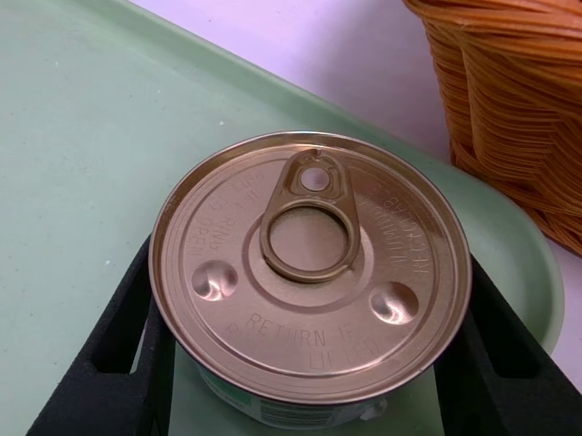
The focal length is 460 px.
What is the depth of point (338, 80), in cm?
17.9
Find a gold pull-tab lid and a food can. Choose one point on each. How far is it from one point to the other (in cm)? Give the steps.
Gold pull-tab lid: at (314, 180), depth ≈ 10.3 cm
Food can: at (311, 259), depth ≈ 9.4 cm
Offset in the image plane ≈ 1.8 cm
Depth offset = 10.3 - 9.4 = 0.9 cm
Total distance = sqrt(offset in the image plane^2 + depth offset^2) = sqrt(1.8^2 + 0.9^2) = 2.0 cm
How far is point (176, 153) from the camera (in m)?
0.16
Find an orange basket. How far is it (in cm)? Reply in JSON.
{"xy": [569, 74], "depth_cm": 6.2}
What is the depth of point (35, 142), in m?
0.17
